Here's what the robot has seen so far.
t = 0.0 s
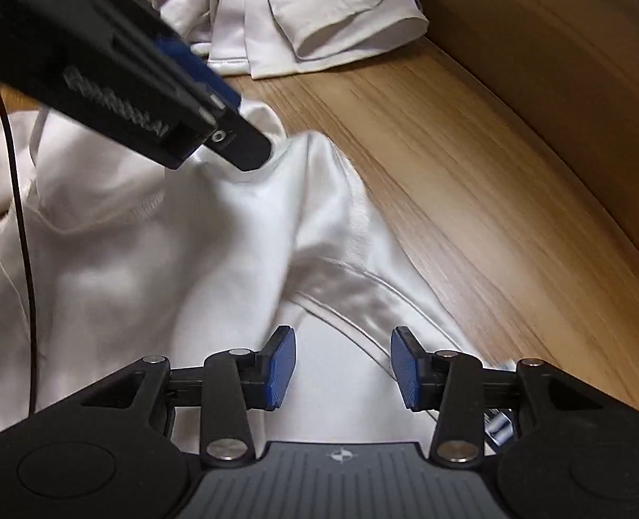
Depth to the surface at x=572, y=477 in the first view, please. 1.8 inches
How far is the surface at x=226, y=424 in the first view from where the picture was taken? 2.6 inches
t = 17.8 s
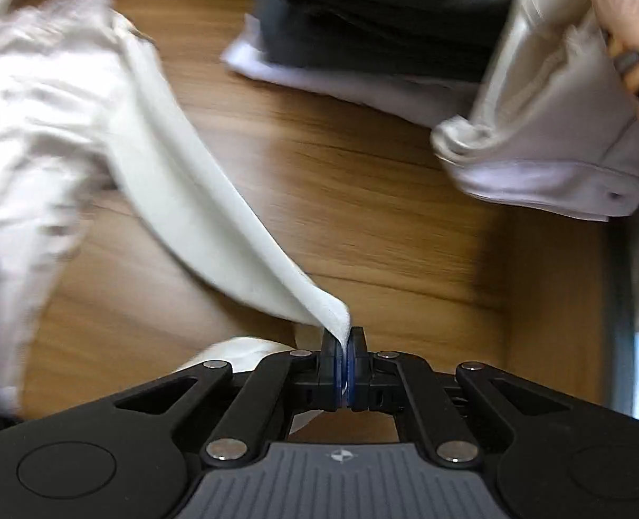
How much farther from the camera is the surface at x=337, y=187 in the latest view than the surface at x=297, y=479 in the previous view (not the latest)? 11.4 inches
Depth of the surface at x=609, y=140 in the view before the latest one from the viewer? 7.0 inches
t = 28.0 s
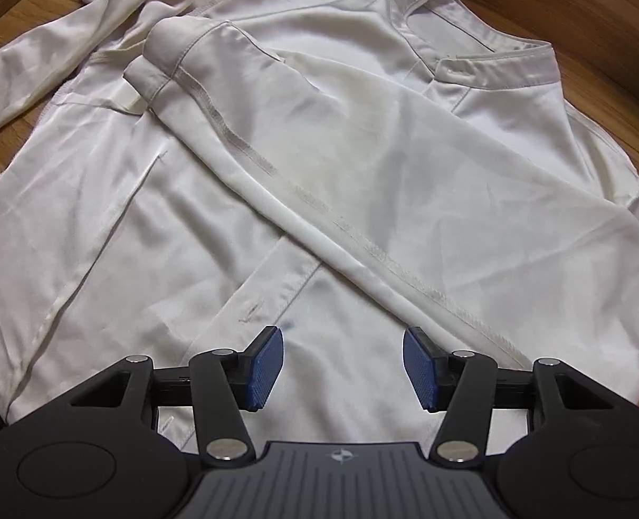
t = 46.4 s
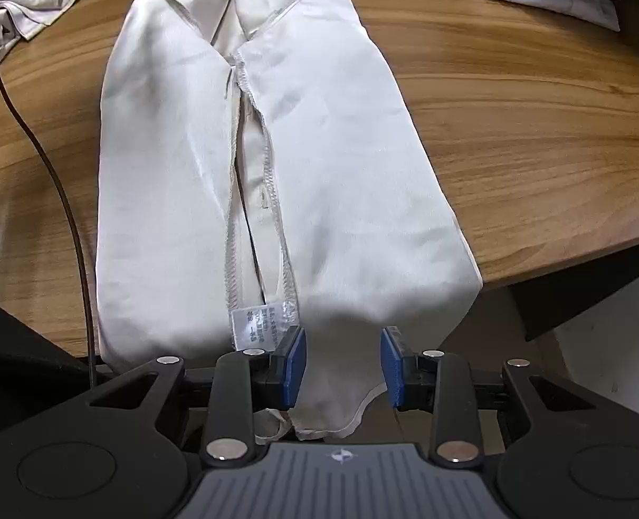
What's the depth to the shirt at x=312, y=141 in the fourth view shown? 11.3 inches
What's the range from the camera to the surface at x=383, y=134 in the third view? 10.3 inches
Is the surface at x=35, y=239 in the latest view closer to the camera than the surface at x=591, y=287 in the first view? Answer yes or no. no
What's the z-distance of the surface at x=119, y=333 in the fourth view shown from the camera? 8.7 inches
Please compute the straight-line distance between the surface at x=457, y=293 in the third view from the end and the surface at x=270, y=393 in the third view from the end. 10.3 inches
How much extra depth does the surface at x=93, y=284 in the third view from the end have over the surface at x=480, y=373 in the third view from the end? 8.1 inches
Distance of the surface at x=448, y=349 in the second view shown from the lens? 11.4 inches
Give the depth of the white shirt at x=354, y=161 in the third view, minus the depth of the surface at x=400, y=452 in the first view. 7.7 inches
